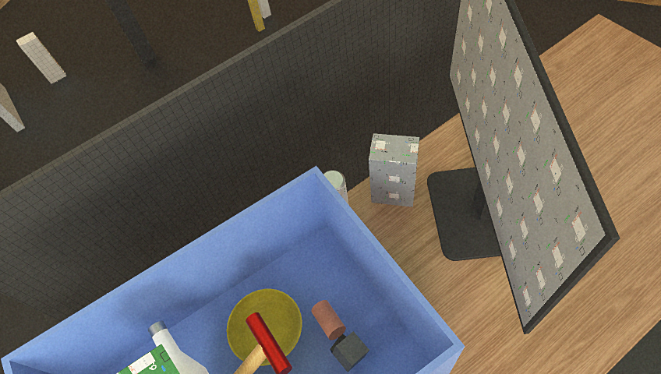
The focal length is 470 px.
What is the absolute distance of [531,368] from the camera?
0.864 meters

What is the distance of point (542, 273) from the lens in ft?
2.187

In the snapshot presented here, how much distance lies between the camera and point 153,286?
32.77 inches

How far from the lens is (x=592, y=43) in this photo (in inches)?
49.80

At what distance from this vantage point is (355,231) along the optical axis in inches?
33.46

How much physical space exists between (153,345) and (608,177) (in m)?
1.035

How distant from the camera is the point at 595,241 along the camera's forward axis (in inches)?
19.90

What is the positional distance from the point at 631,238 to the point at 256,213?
2.504ft

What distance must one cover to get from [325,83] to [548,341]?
85.3 cm

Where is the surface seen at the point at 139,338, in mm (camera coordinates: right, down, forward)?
(-375, 298, 932)

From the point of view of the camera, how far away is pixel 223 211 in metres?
1.453

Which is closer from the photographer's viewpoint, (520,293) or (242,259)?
(520,293)

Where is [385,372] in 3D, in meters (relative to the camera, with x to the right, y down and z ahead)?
(0.102, 0.347, 0.884)

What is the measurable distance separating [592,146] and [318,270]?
0.695m

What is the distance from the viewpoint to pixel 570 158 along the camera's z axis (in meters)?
0.541

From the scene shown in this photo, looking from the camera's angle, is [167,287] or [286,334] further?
[286,334]

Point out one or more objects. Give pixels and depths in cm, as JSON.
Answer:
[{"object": "block", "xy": [350, 351], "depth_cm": 83.6}, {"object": "cylinder", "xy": [328, 319], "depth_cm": 87.7}, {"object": "bowl", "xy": [273, 315], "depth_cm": 95.9}, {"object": "box", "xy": [393, 169], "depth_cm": 94.9}]

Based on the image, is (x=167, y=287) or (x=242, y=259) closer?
(x=167, y=287)
